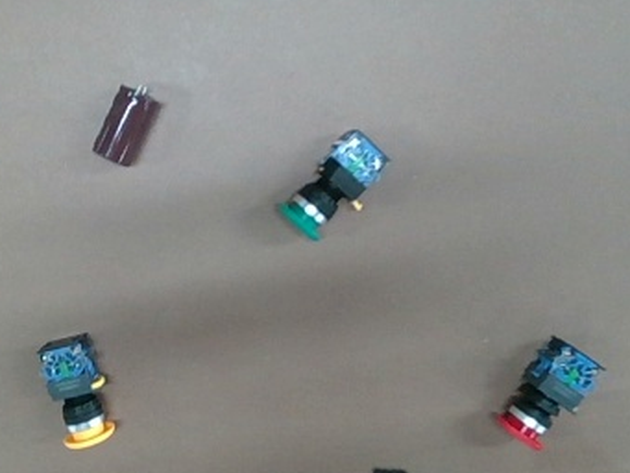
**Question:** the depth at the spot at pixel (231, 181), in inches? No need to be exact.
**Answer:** 20 inches

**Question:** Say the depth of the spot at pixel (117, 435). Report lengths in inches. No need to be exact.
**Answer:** 21 inches

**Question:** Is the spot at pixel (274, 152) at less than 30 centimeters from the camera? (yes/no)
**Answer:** no

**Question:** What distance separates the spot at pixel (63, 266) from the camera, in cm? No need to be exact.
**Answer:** 52 centimeters

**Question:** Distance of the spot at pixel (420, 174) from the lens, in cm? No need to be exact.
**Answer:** 53 centimeters

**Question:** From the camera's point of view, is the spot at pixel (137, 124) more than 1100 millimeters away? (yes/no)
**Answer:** no

